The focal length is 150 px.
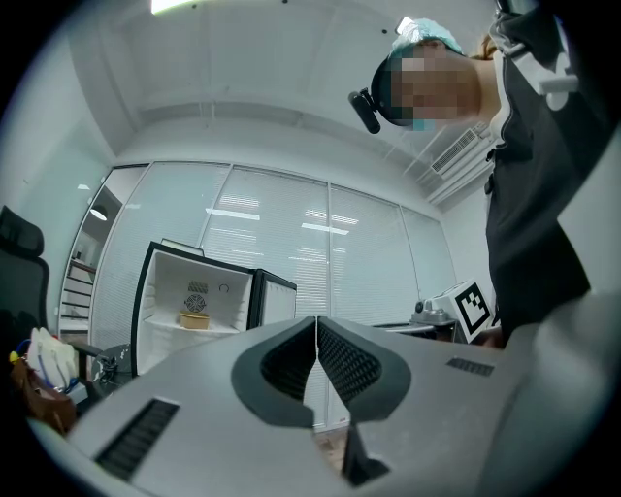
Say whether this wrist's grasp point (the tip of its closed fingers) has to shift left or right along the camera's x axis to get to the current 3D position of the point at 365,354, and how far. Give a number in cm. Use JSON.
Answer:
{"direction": "right", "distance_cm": 1.8}

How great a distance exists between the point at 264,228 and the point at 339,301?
2.880 ft

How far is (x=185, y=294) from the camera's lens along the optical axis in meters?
0.524

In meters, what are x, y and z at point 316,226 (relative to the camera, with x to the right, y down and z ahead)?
(0.034, -0.200, 1.365)

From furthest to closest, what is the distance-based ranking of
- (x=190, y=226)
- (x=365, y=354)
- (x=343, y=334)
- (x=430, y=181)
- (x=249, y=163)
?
1. (x=430, y=181)
2. (x=249, y=163)
3. (x=190, y=226)
4. (x=343, y=334)
5. (x=365, y=354)

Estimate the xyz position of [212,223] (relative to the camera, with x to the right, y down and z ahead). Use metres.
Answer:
(-0.852, -0.204, 1.085)

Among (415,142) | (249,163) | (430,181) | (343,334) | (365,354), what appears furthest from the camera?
(430,181)

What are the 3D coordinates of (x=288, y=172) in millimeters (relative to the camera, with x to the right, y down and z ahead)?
(-270, -832, 1496)

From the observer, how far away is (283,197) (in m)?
1.388

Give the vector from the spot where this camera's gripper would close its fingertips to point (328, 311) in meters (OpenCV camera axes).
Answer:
(0.113, 0.449, 0.997)

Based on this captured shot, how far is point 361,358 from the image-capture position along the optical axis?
6.3 cm

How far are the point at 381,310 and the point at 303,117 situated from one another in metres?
2.754

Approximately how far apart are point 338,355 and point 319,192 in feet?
5.282

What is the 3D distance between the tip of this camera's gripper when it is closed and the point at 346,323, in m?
0.020

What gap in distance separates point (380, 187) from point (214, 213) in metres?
2.053

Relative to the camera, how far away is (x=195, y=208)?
1.081 metres

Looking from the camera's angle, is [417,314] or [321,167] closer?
[417,314]

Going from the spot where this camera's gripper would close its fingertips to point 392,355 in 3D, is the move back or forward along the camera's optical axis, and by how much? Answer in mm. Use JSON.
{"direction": "back", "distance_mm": 56}

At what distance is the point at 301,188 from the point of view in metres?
1.492

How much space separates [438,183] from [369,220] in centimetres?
203.6

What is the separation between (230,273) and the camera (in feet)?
1.763

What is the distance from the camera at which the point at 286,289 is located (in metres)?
0.775

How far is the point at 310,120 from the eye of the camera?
1.848 meters

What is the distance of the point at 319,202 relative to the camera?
1489mm

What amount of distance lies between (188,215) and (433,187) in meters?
3.734

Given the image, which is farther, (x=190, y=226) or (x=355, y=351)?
(x=190, y=226)

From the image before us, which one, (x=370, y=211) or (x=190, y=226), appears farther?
(x=370, y=211)
